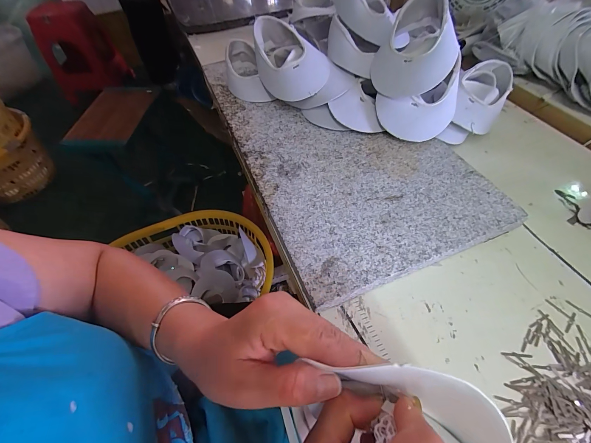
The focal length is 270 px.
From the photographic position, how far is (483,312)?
30.3 centimetres

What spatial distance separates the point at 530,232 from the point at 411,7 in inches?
14.58

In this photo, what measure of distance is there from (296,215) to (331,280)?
0.327 ft

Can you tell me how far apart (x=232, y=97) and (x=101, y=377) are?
492 millimetres

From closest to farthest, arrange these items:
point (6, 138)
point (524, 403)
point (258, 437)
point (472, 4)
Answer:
point (524, 403) < point (258, 437) < point (472, 4) < point (6, 138)

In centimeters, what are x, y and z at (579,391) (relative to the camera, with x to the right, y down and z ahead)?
(26.4, 15.8, 25.5)

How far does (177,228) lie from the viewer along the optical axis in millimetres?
979

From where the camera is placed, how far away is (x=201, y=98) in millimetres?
1239

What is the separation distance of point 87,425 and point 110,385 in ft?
0.105

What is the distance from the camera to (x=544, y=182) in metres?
0.414

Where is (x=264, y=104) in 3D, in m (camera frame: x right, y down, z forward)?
(-0.058, -0.220, 0.516)

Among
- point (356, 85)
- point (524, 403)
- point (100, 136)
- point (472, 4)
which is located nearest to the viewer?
point (524, 403)

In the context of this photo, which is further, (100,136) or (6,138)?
(6,138)

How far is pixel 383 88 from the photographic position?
44.5 centimetres

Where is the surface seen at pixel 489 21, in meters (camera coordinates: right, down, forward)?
(0.390, -0.402, 0.552)

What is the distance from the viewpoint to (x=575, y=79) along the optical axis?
46.5cm

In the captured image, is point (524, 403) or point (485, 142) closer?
point (524, 403)

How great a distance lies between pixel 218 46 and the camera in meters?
0.715

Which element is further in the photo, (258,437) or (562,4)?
(562,4)

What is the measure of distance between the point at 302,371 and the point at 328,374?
17mm

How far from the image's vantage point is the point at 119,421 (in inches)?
7.07

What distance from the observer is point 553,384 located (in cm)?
25.9

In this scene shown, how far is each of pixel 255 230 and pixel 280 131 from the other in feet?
1.755
